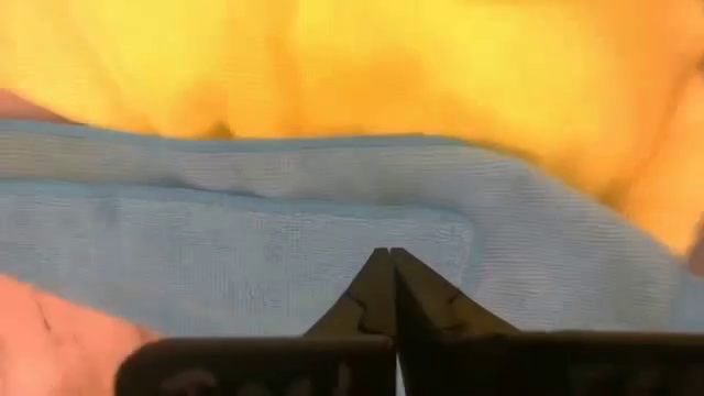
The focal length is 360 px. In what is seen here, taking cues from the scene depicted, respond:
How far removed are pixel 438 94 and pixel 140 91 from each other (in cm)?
11.7

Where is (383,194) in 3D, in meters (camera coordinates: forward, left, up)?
(0.154, -0.013, 0.002)

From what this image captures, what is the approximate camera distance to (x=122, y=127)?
14.3 cm

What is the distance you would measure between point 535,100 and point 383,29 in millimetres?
69

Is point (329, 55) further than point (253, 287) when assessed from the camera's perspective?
No

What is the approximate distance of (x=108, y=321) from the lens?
0.188 metres

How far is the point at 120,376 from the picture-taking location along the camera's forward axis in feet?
0.117

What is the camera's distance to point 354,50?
141 mm

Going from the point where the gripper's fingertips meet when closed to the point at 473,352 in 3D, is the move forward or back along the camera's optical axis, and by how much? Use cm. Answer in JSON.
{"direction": "back", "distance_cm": 6.0}

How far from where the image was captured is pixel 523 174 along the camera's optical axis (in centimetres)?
15.2

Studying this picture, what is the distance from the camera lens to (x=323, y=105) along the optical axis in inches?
5.78

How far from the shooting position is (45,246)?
155 mm

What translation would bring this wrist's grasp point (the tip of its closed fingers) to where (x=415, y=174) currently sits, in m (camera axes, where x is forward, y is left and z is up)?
(0.043, -0.016, 0.029)

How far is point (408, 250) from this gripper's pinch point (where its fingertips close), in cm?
5.1

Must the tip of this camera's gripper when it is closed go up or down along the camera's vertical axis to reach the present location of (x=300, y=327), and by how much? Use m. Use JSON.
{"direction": "down", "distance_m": 0.044}

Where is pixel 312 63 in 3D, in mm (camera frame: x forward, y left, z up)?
(141, 16, 54)

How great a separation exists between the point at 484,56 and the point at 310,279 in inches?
4.67

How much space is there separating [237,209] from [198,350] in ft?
0.395

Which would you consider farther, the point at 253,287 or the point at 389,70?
the point at 253,287

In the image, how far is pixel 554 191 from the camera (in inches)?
5.97

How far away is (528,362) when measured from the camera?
0.036m

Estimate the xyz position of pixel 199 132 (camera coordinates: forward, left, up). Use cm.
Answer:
(14.1, 6.1, 2.7)

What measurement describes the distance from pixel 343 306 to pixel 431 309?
0.017 meters

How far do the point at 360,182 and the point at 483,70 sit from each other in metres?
0.067
